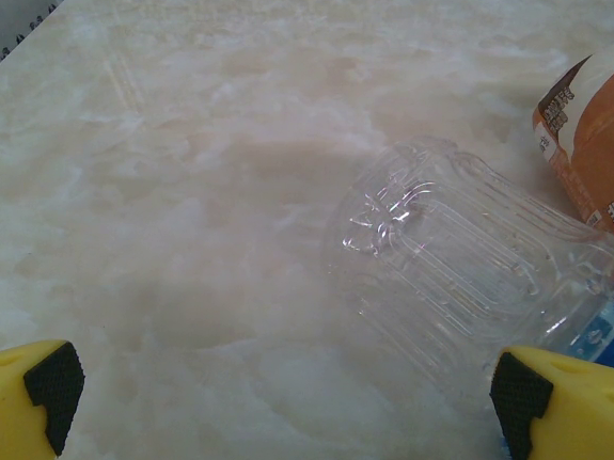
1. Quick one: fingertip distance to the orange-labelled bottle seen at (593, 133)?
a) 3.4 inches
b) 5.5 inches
b)
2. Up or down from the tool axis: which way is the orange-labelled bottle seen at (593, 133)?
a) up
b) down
a)
